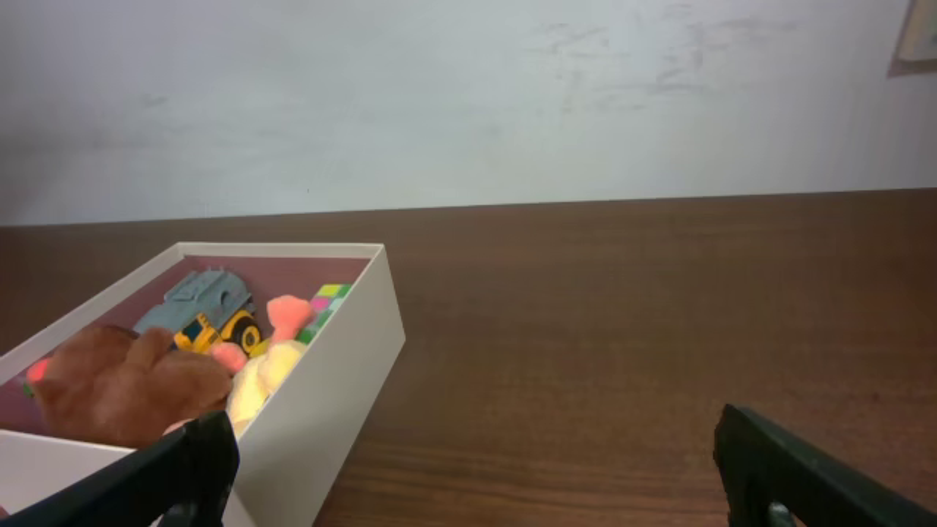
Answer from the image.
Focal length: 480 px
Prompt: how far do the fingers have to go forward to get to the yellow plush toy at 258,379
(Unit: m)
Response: In the pointing direction, the distance still to close between the jaws and the yellow plush toy at 258,379 is 0.152 m.

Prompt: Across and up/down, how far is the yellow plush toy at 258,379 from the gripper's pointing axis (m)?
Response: In gripper coordinates, pointing the fingers straight at the yellow plush toy at 258,379 calls for a shift of 0.122 m to the left and 0.108 m down.

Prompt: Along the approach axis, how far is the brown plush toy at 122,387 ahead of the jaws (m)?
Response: For the fingertips to be even with the brown plush toy at 122,387, the arm must advance 0.145 m.

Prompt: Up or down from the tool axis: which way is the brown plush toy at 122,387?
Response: In the gripper's own frame, the vertical direction toward the brown plush toy at 122,387 is down.

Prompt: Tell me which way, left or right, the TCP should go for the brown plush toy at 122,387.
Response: Aligning the TCP with the brown plush toy at 122,387 requires a shift to the left.

